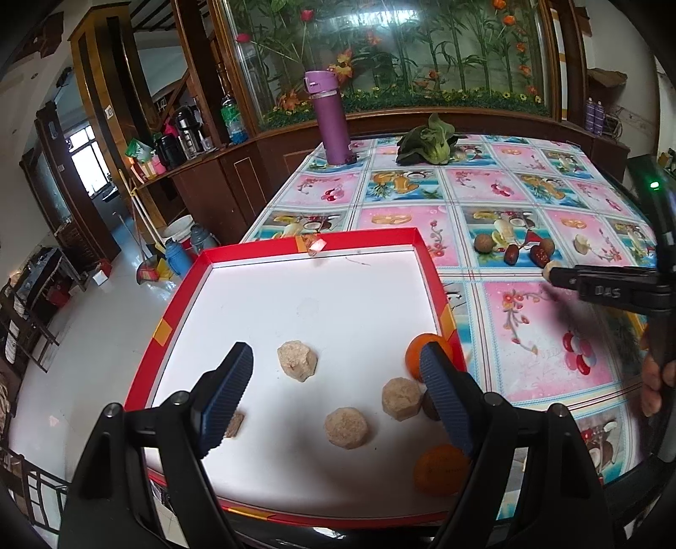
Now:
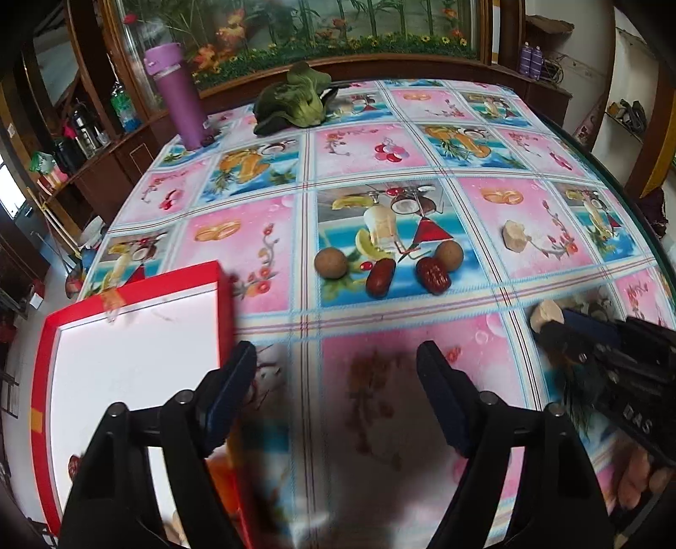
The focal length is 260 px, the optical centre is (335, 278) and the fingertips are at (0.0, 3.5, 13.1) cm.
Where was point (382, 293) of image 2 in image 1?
[514, 262]
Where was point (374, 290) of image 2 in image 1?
[510, 259]
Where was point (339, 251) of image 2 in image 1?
[490, 237]
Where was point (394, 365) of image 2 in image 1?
[525, 298]
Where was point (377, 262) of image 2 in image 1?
[509, 245]
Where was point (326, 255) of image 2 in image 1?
[483, 237]
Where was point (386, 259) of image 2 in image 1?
[514, 244]
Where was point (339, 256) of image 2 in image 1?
[490, 239]
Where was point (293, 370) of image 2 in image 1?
[469, 296]
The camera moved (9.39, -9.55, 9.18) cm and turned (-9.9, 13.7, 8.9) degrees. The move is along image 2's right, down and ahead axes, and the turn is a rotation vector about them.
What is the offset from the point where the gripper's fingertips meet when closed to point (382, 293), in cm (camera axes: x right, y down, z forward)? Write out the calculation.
Same point in image 1: (514, 262)
Lens distortion: too large to triangulate
Depth ≈ 16.8 cm
Right of the camera = (x - centre x) · depth / focal length = (382 - 335) · 16.8 / 260 = 3.0 cm
Down from the camera = (y - centre y) · depth / focal length = (293 - 278) · 16.8 / 260 = 1.0 cm
From the fingertips = (right, down, depth) - fingertips = (3.0, 1.0, 16.8) - (0.0, 3.5, 13.1) = (3.0, -2.5, 3.7) cm
Would closing now pinch that exact spot? no
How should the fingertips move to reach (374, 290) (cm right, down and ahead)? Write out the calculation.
Same point in image 1: (510, 259)
Lens distortion: too large to triangulate
Depth ≈ 16.7 cm
Right of the camera = (x - centre x) · depth / focal length = (374 - 335) · 16.7 / 260 = 2.5 cm
Down from the camera = (y - centre y) · depth / focal length = (290 - 278) · 16.7 / 260 = 0.8 cm
From the fingertips = (right, down, depth) - fingertips = (2.5, 0.8, 16.7) - (0.0, 3.5, 13.1) = (2.5, -2.7, 3.6) cm
Would closing now pinch that exact spot? no
